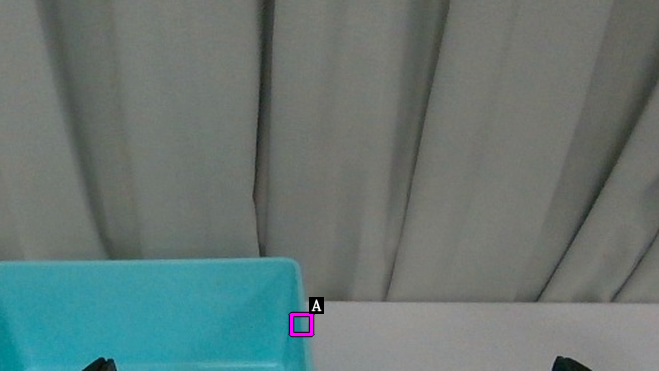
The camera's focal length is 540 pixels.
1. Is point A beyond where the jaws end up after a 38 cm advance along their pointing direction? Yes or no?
no
